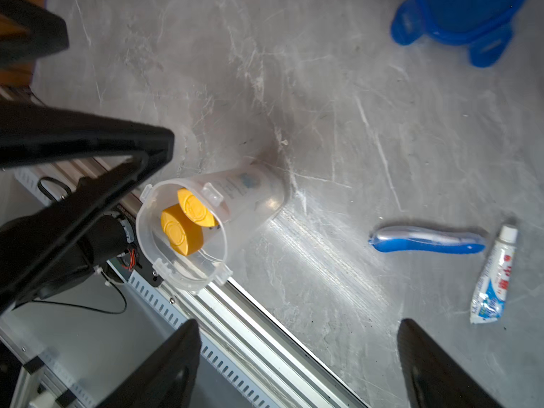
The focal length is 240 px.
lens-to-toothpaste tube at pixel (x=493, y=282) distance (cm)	24
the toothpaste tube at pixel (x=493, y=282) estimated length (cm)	10
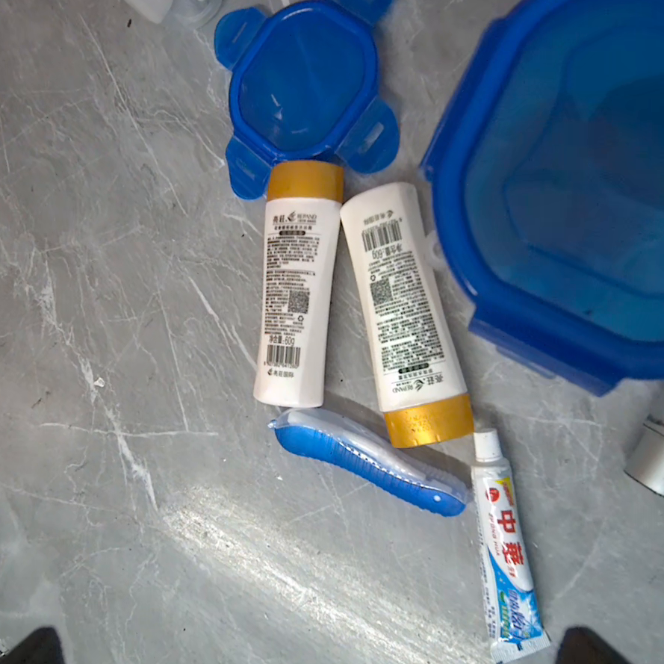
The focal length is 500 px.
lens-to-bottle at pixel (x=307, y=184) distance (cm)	26
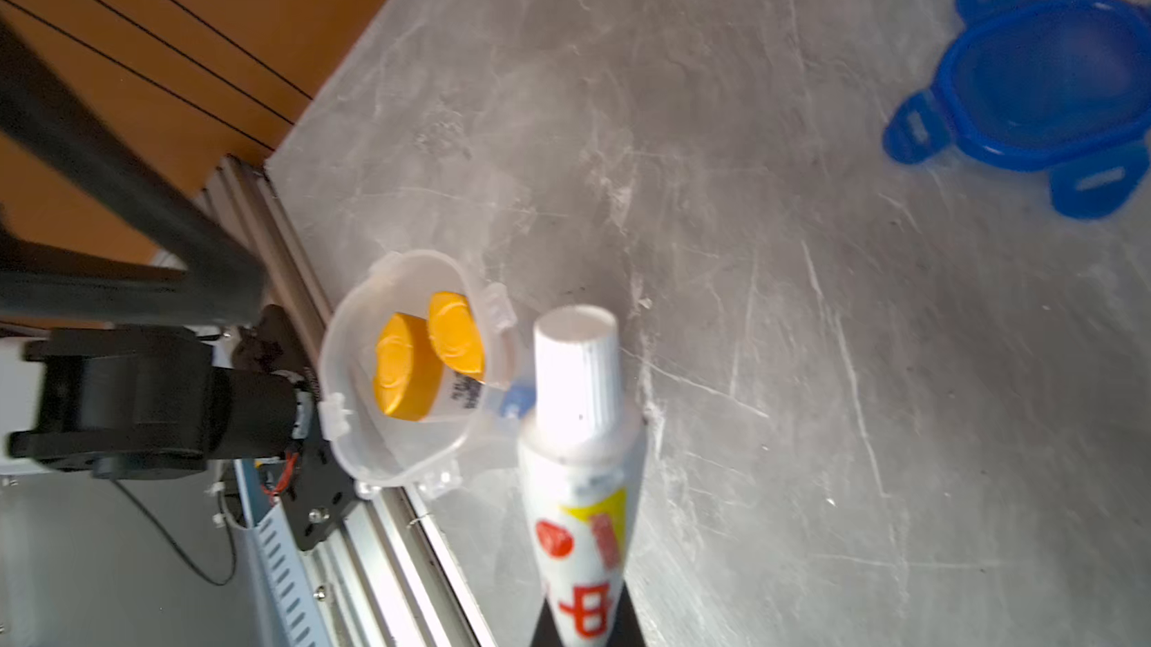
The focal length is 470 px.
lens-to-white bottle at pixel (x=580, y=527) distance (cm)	6
